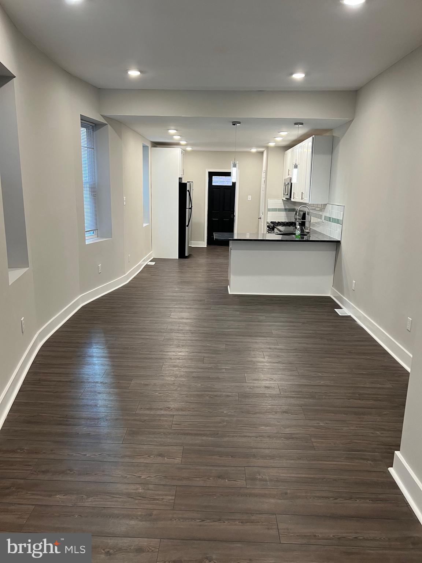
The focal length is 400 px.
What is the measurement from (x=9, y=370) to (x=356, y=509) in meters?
2.40

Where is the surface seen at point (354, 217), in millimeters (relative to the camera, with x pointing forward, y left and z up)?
(5004, -1801, 807)

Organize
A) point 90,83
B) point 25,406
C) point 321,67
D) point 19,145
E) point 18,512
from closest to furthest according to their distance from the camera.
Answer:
point 18,512
point 25,406
point 19,145
point 321,67
point 90,83

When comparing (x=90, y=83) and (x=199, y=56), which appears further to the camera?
(x=90, y=83)

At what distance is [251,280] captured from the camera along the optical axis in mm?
5844

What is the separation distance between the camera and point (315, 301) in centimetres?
566

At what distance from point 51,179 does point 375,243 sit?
11.4 feet

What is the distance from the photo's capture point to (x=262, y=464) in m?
2.25

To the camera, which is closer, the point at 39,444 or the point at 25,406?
the point at 39,444

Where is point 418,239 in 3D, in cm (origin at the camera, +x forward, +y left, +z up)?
(343, -178, 36)

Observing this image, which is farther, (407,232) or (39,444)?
(407,232)

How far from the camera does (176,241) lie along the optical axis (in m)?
8.90

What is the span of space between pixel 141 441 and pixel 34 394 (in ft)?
3.37

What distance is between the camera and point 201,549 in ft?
5.58

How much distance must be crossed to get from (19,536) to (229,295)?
4.33 meters

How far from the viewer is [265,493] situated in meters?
2.03

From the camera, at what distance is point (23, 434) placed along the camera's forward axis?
247cm

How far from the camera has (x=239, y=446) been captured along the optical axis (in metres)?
2.40

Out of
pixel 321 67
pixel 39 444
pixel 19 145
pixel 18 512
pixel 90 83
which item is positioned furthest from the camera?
pixel 90 83

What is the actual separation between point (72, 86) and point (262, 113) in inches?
91.1

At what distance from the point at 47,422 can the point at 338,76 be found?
4.33 m

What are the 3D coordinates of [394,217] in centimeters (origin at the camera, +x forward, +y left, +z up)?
(387, -178, 62)

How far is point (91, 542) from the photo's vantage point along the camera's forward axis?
67.8 inches
